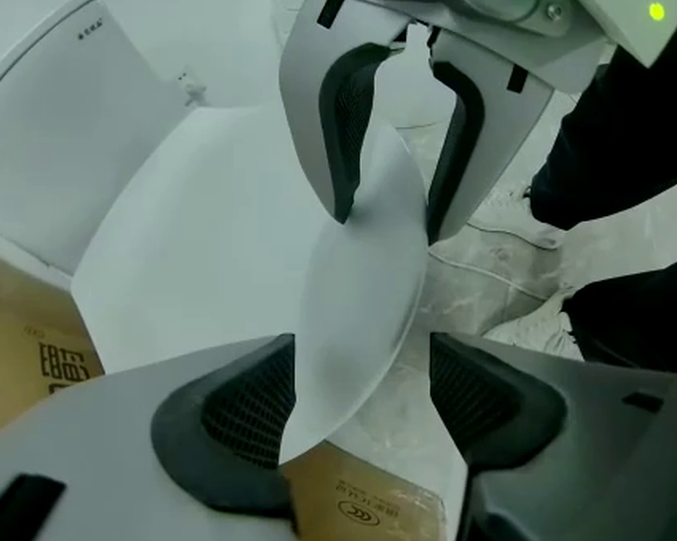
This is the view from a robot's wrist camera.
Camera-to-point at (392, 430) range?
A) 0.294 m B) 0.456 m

B

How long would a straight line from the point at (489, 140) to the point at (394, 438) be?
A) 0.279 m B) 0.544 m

B

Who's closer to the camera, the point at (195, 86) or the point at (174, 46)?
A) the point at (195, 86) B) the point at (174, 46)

B

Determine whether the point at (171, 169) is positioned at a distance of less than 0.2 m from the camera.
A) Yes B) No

B

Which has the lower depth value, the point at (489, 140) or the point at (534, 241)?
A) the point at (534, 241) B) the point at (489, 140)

B

